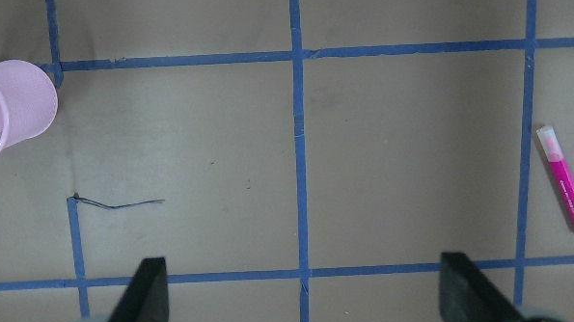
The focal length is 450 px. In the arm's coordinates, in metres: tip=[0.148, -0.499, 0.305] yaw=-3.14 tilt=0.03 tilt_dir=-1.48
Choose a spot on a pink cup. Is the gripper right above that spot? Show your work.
Pink cup: at (7, 98)
Where the gripper would land: (280, 133)
Error right in the image ≈ -0.228 m
Error up in the image ≈ 0.047 m
Image right, in the arm's axes = (cos(yaw), sin(yaw)) = (cos(-3.14), sin(-3.14)) = (-1.000, -0.002)
Image up, in the arm's axes = (-sin(yaw), cos(yaw)) = (0.002, -1.000)
Move = error right * image right + error up * image up = -0.228 * (-1.000, -0.002) + 0.047 * (0.002, -1.000) = (0.228, -0.047) m
Target = tip + move = (0.148, -0.499) + (0.228, -0.047) = (0.376, -0.546) m
Length of the move = sqrt(0.228^2 + (-0.047)^2) = 0.233 m
Lined up (within 0.02 m)? 0.233 >= 0.02, so no
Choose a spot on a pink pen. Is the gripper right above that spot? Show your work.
Pink pen: at (560, 168)
Where the gripper would land: (280, 133)
Error right in the image ≈ 0.290 m
Error up in the image ≈ -0.041 m
Image right, in the arm's axes = (cos(yaw), sin(yaw)) = (cos(-3.14), sin(-3.14)) = (-1.000, -0.002)
Image up, in the arm's axes = (-sin(yaw), cos(yaw)) = (0.002, -1.000)
Move = error right * image right + error up * image up = 0.290 * (-1.000, -0.002) + (-0.041) * (0.002, -1.000) = (-0.290, 0.040) m
Target = tip + move = (0.148, -0.499) + (-0.290, 0.040) = (-0.142, -0.459) m
Length of the move = sqrt((-0.290)^2 + 0.040^2) = 0.293 m
Lined up (within 0.02 m)? 0.293 >= 0.02, so no
